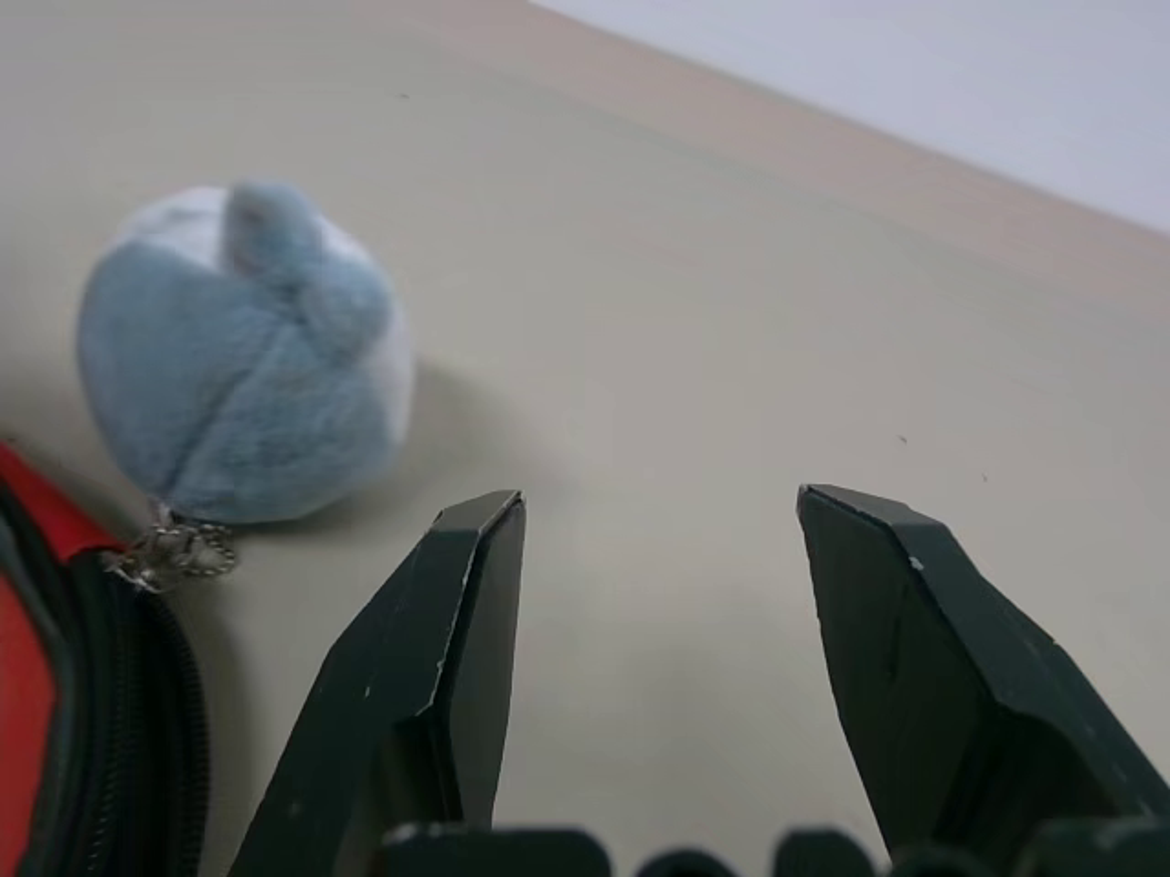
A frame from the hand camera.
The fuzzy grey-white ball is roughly 7 cm across.
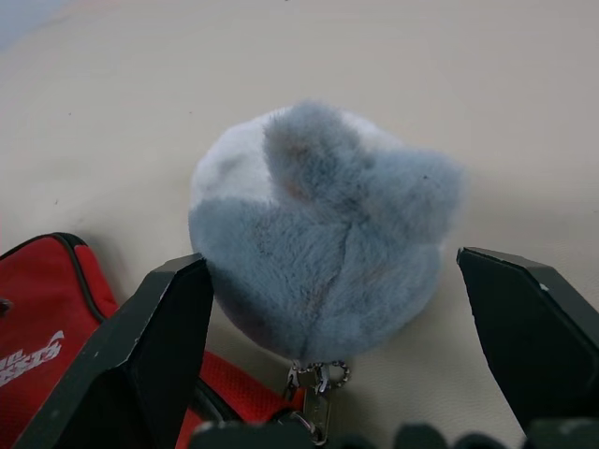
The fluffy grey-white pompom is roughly 7 cm across.
